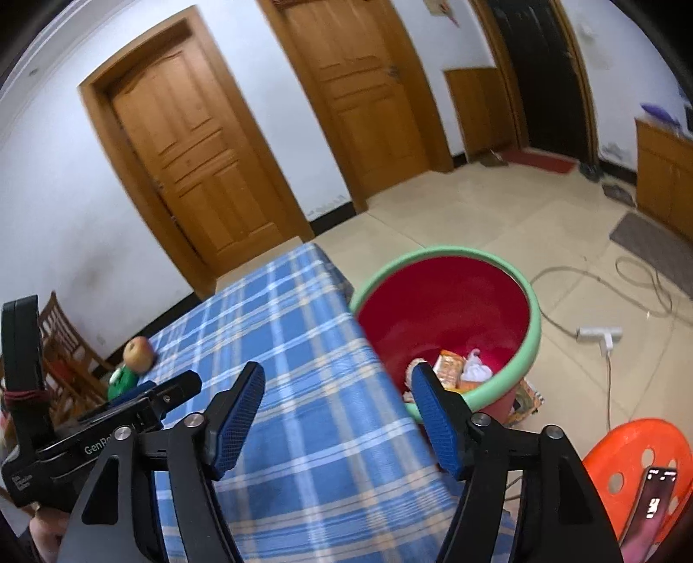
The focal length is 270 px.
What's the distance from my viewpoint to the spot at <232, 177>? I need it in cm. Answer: Around 168.1 cm
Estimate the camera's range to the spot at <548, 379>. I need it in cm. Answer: Around 58.5 cm
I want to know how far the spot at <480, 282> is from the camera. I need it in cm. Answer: Around 34.0 cm
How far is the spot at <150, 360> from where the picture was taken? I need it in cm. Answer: Around 40.2 cm
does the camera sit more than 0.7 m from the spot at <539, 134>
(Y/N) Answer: Y
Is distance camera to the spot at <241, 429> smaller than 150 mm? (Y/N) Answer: Y
